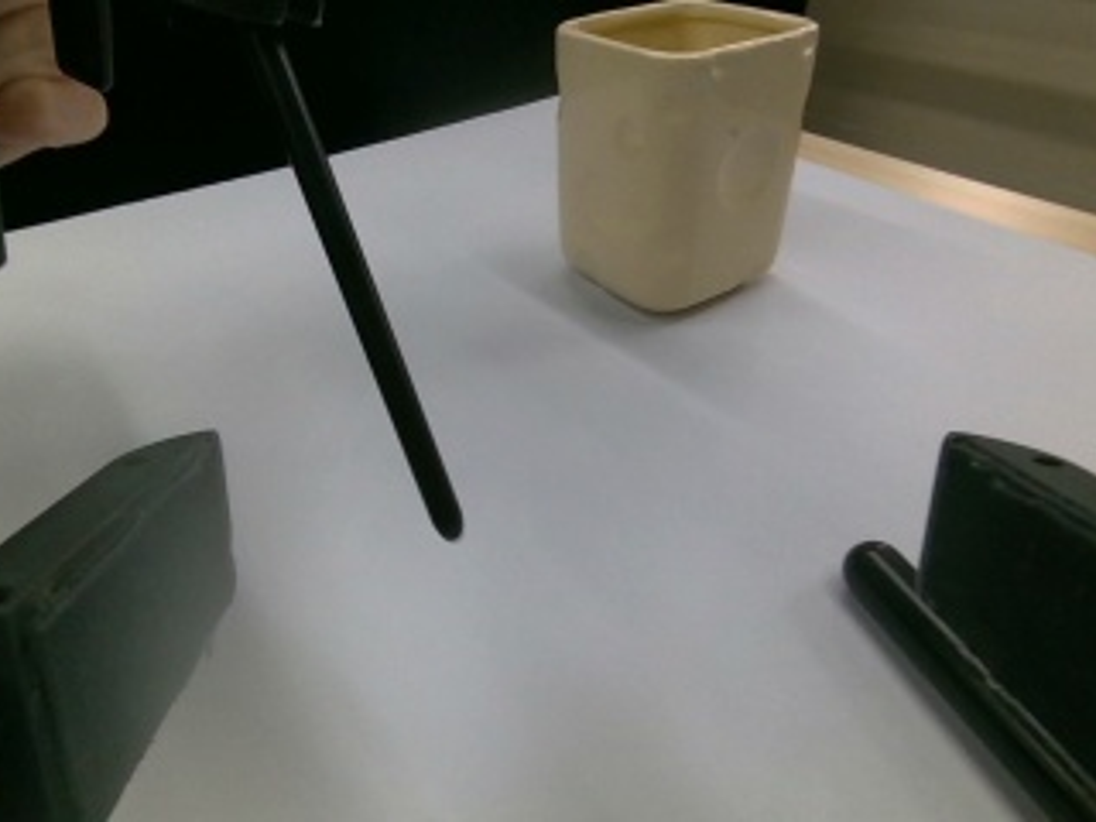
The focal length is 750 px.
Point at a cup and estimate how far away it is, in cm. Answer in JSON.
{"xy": [683, 73], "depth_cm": 25.8}
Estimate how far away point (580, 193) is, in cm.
32.4
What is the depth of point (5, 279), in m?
0.403
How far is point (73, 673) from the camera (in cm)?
6.1
